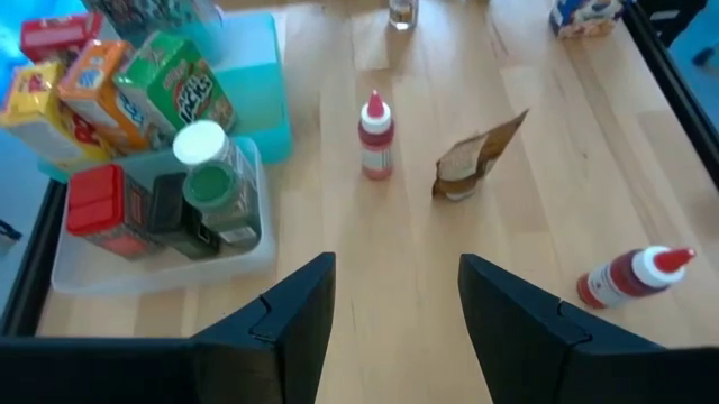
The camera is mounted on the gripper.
For it to be horizontally centred in the picture, the red-capped jar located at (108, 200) would have to travel to the right.
For horizontal centring in the image, the yellow box located at (38, 119) has to move to the right.
Gripper direction (vertical, image) to get away from the yellow box located at (38, 119): down.
The answer for where the red-capped jar is vertically in the image relative to the yellow box located at (38, 119) is down.
